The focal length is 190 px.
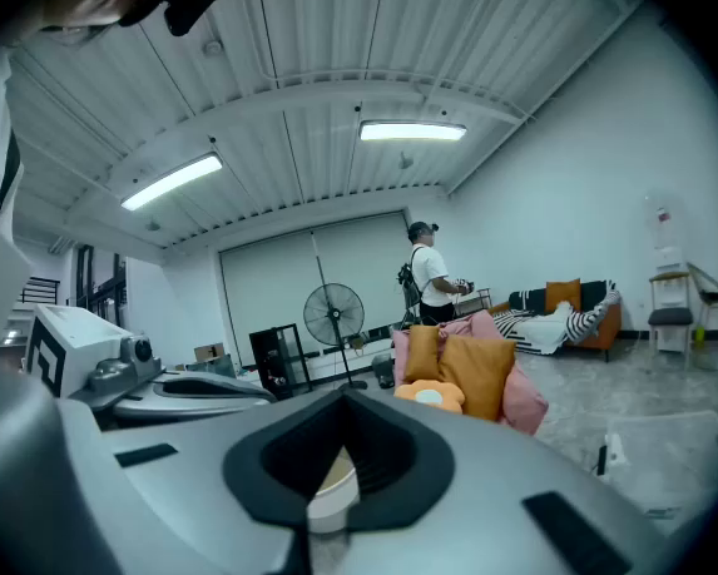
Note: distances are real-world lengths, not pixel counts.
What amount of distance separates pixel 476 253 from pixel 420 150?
2.014 metres

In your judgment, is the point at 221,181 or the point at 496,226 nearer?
the point at 221,181

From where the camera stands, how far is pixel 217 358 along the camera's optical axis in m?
2.154

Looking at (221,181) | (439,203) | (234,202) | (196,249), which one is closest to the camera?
(221,181)

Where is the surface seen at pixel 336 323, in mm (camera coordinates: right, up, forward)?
(-285, -463, 2353)

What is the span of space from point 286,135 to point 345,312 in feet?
6.918

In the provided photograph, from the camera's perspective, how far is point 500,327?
2.239 metres

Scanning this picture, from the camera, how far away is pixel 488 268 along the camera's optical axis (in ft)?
9.810

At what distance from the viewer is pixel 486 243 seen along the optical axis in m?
2.901

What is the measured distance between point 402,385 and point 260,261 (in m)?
2.999

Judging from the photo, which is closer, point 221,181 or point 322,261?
point 221,181

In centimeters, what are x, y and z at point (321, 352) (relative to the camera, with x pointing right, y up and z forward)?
(-60.3, -106.0, 291.0)

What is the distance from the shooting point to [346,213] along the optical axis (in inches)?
121.68

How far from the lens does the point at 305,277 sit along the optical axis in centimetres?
306.4

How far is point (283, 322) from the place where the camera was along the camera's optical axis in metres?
2.913

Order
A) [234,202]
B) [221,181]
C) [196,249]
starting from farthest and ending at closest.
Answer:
1. [196,249]
2. [234,202]
3. [221,181]

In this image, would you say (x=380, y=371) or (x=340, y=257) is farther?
(x=340, y=257)

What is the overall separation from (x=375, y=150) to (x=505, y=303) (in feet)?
9.418

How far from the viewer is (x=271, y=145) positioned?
1.598 m

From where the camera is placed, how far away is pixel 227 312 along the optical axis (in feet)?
9.039

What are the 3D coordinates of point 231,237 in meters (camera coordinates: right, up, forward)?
(-2.148, 0.873, 2.741)

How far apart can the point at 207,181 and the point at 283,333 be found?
7.275ft

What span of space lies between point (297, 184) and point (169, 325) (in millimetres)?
3231
